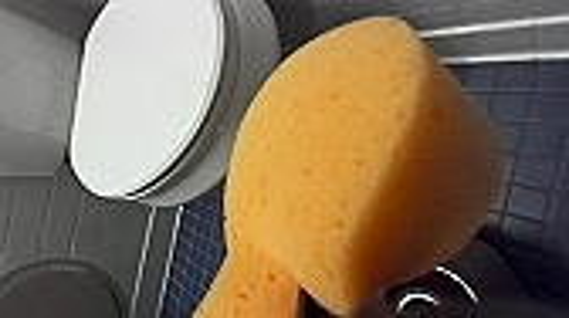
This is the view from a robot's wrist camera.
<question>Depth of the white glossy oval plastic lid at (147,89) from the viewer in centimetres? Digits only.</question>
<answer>40.7</answer>
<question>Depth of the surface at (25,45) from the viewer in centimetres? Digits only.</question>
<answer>60.0</answer>
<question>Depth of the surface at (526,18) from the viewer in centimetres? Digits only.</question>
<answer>43.2</answer>
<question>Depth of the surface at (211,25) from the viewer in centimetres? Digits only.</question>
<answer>32.6</answer>
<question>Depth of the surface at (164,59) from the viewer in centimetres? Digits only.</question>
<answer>38.4</answer>
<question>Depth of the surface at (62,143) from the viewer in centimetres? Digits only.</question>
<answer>68.8</answer>
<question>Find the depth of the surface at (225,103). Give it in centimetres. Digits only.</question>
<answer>32.2</answer>
